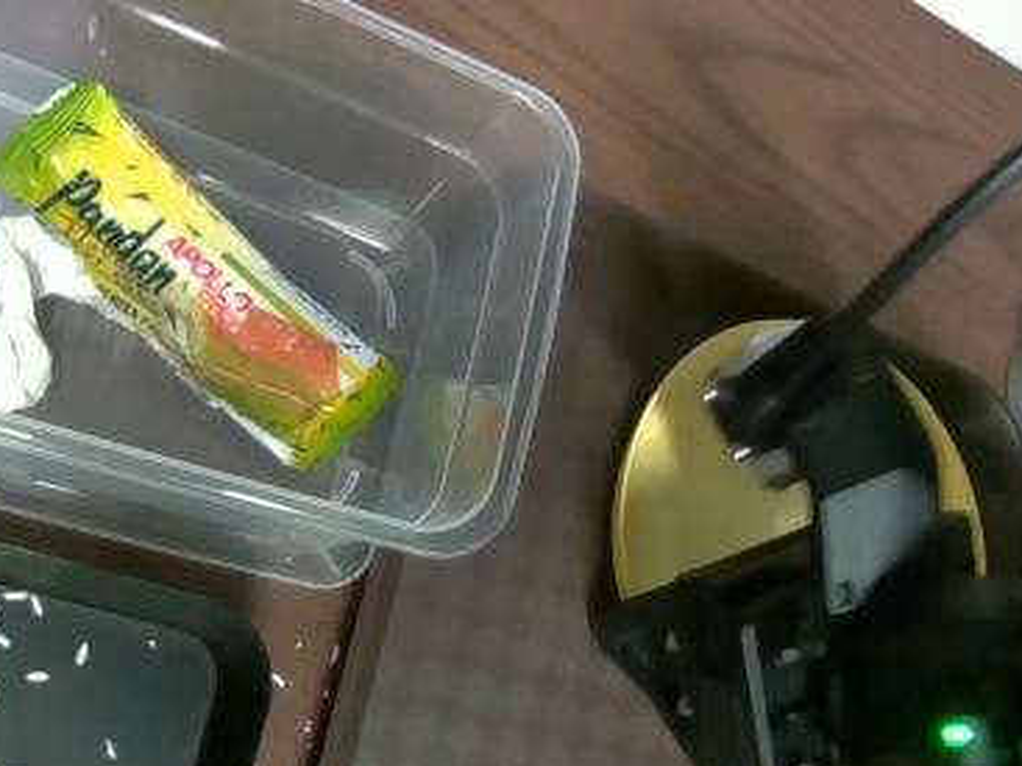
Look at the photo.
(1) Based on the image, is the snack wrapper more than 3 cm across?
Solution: yes
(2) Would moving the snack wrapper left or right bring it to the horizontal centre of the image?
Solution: right
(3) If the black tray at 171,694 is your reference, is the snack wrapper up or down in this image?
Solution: up
